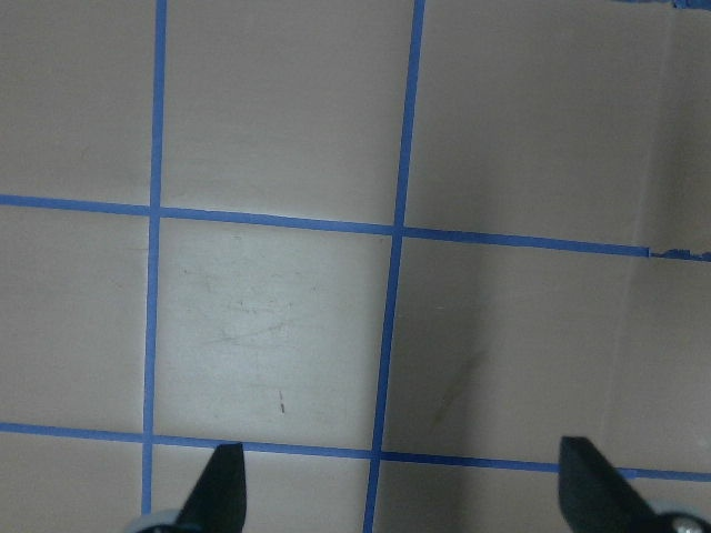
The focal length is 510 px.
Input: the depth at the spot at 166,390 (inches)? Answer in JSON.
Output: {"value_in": 21.0}
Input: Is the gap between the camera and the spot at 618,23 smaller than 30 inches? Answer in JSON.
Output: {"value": true}
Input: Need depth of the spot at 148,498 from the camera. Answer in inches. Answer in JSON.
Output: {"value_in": 21.7}
